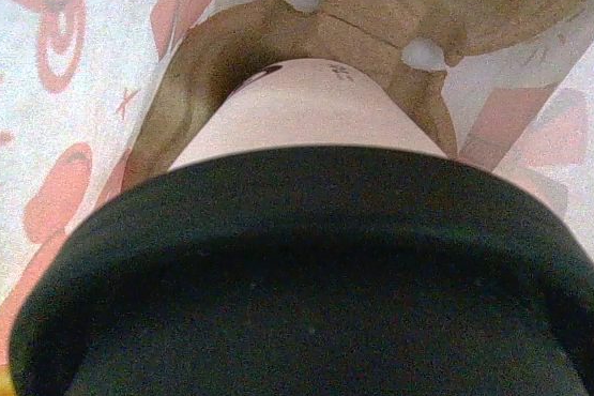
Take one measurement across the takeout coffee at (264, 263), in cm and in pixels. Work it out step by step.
Physical size: about 8.3 cm
Opposite edges: (52, 263), (591, 263)
Size in pixels = 591 - 52 = 539 px
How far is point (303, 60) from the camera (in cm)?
16.0
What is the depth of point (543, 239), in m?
0.062
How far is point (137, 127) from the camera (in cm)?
16.7
